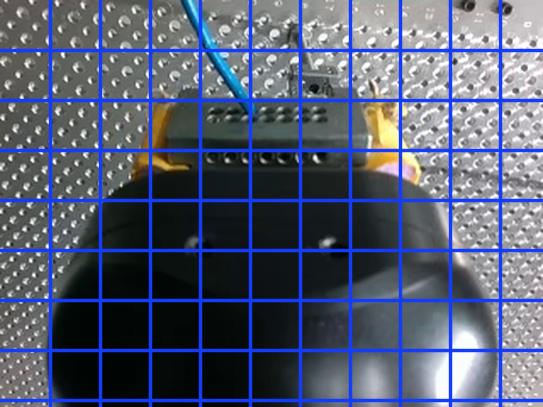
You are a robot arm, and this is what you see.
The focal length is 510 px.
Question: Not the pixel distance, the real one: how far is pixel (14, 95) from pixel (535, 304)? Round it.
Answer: About 58 centimeters

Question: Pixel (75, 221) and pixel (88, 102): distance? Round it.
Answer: About 13 centimeters

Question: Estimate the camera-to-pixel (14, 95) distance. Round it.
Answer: About 43 centimeters

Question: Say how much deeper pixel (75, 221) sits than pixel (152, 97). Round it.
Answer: About 7 centimeters

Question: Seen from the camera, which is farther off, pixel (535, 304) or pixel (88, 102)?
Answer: Pixel (535, 304)

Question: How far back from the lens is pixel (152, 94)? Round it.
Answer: About 44 centimeters

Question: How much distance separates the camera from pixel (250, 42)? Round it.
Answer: About 42 centimeters

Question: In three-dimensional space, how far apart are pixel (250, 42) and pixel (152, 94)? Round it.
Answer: About 10 centimeters

